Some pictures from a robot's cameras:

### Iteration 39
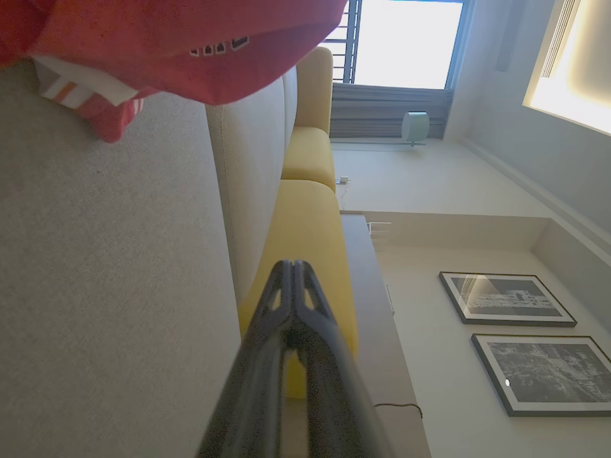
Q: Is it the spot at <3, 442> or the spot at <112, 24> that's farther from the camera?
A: The spot at <3, 442>
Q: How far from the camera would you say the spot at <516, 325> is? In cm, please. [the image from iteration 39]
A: About 162.5 cm
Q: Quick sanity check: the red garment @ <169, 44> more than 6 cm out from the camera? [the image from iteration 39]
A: Yes

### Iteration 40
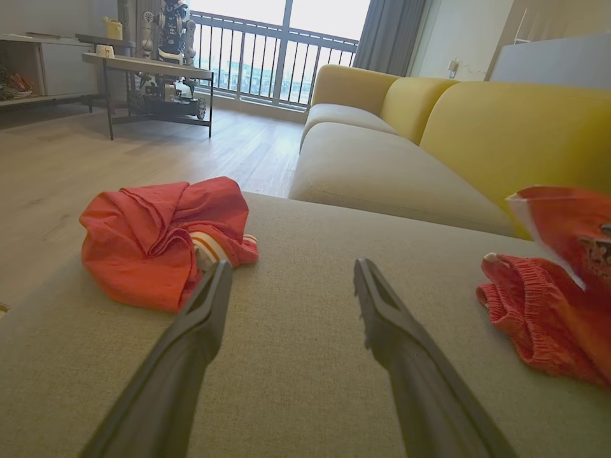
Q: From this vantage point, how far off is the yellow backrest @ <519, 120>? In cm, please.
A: About 90.5 cm
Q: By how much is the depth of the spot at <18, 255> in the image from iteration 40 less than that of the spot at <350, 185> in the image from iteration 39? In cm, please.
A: 149.7 cm
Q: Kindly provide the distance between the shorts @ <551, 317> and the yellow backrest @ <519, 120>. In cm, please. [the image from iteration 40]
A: About 82.9 cm
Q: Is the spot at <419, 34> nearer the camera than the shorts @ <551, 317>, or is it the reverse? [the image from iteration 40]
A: The shorts @ <551, 317>
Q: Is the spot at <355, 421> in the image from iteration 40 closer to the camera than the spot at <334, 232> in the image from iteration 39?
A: Yes
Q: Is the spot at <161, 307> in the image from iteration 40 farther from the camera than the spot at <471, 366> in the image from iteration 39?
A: No
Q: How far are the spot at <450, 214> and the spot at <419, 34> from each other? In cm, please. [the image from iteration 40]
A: About 302.6 cm
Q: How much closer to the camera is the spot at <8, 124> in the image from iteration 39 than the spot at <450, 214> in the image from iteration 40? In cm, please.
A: 68.7 cm
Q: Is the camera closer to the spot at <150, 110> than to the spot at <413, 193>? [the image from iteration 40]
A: No
